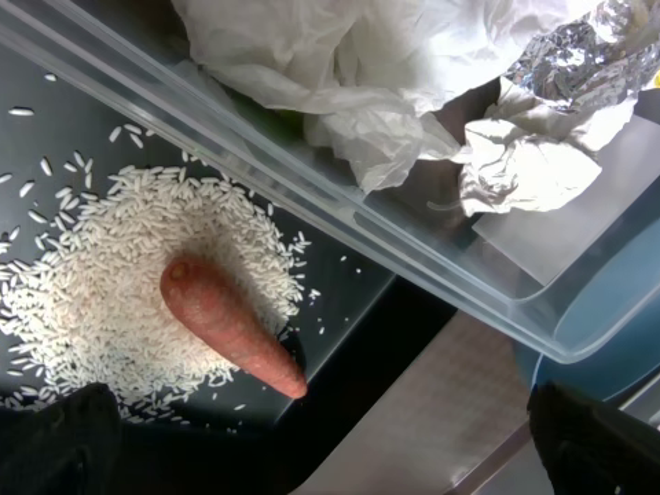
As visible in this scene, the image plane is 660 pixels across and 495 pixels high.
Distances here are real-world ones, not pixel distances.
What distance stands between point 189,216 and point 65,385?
0.107 meters

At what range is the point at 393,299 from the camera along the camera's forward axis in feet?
0.863

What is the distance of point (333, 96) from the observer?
14.3 centimetres

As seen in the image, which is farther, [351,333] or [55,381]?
[351,333]

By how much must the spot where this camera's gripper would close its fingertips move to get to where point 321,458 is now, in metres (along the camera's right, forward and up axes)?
(-0.003, 0.172, -0.093)

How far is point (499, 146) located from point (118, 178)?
6.28 inches

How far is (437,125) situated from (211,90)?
9.2 cm

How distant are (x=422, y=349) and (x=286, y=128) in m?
0.140

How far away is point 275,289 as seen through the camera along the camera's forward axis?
23.0cm

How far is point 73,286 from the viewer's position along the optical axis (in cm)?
18.5

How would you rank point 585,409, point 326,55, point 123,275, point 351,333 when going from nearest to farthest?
point 585,409
point 326,55
point 123,275
point 351,333

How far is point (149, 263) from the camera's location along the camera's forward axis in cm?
19.2

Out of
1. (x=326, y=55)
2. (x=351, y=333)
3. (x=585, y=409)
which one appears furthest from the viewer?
(x=351, y=333)

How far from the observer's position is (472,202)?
23.0 centimetres

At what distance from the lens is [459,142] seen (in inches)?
8.13

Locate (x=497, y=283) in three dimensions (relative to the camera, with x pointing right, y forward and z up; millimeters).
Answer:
(79, 212, -17)

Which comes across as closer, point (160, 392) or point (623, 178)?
point (623, 178)

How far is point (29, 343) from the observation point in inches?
7.55

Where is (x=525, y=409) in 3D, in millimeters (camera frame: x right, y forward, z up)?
(195, 446, -161)

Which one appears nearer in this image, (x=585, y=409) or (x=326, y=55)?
(x=585, y=409)

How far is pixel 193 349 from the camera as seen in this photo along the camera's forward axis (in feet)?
0.748

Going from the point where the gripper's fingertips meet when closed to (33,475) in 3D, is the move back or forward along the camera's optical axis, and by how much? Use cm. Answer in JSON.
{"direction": "back", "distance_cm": 2.7}

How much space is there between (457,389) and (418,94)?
0.282m

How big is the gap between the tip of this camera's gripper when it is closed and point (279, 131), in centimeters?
11.3

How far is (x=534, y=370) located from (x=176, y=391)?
223 millimetres

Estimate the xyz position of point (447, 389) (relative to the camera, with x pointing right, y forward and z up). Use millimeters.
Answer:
(95, 363, -115)

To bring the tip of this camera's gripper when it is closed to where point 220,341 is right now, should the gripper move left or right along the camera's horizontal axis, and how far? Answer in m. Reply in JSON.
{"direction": "left", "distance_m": 0.045}
